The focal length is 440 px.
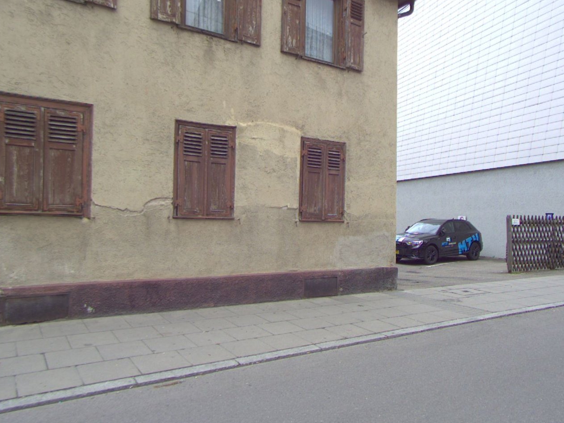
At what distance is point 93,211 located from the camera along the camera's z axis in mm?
5911

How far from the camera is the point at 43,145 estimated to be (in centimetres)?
558

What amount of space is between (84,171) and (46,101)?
37.3 inches

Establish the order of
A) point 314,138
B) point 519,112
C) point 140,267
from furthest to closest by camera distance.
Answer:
1. point 519,112
2. point 314,138
3. point 140,267

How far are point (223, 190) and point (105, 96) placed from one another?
2.12 meters

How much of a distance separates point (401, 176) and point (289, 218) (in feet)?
59.4

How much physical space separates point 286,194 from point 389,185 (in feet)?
7.96

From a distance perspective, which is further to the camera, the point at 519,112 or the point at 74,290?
the point at 519,112

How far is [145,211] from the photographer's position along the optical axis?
6239 millimetres

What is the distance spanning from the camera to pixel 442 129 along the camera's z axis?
21.2m

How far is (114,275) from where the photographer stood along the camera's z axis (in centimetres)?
603

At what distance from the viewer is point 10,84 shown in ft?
17.7

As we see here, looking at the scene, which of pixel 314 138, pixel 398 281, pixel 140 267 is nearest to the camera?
pixel 140 267

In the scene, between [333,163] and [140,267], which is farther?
[333,163]

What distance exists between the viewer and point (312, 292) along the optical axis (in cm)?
773

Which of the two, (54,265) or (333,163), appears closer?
(54,265)

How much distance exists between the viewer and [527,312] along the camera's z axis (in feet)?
23.3

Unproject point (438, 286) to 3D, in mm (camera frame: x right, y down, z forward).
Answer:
(3253, 1493, 9174)

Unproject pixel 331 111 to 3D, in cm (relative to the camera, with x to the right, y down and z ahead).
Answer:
(91, -175, 804)

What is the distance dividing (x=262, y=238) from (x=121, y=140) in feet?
8.68

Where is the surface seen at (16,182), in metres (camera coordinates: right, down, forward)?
(-3.32, -0.35, 5.42)

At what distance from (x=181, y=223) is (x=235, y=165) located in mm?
1256

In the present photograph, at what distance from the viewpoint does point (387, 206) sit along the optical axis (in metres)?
8.78
